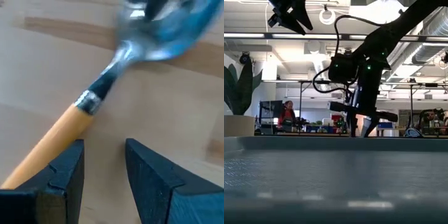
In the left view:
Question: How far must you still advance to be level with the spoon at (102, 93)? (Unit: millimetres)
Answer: 7 millimetres

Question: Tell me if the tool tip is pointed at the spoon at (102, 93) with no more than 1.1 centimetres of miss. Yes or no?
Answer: no

